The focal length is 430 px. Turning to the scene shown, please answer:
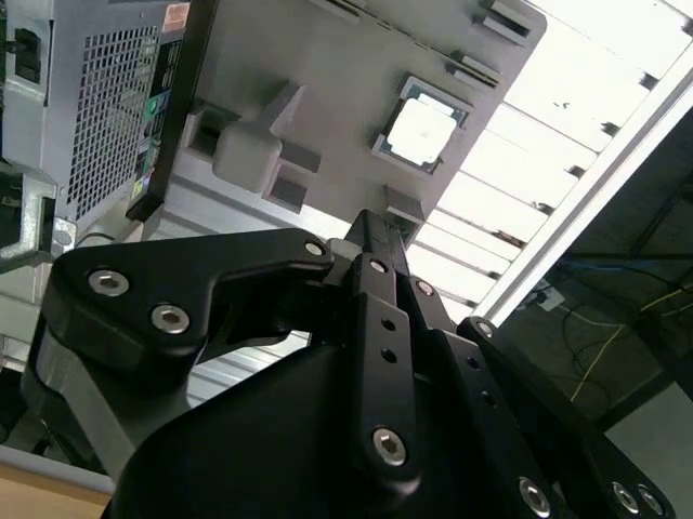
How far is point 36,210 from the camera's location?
0.224 m

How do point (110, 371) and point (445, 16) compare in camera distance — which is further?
point (445, 16)

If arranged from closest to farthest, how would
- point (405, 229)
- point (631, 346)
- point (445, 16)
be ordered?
1. point (445, 16)
2. point (405, 229)
3. point (631, 346)

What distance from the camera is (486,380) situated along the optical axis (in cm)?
9.0

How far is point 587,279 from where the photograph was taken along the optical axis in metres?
1.357

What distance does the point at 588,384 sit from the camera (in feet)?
5.374

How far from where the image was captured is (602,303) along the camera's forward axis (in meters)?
1.409

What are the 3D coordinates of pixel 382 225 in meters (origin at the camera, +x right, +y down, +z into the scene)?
(0.014, -0.012, 0.164)

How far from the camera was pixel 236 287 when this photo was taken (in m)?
0.092

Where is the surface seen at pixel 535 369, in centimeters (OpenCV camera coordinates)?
(4.9, 2.9, 11.0)

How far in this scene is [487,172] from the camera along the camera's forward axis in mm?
363

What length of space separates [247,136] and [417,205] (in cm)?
18.4

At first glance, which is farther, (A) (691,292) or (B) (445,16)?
(A) (691,292)

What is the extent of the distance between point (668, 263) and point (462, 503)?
5.261 ft

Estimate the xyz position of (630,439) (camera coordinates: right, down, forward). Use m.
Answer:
(1.117, 0.713, 1.655)

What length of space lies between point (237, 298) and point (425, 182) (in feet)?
0.954

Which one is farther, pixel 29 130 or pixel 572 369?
pixel 572 369

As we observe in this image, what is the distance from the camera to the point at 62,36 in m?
0.173

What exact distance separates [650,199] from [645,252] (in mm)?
181

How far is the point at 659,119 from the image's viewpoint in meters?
0.332

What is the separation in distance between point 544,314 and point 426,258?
1.227 meters

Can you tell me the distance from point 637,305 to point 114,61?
1636 millimetres

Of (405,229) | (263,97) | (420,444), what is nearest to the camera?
(420,444)
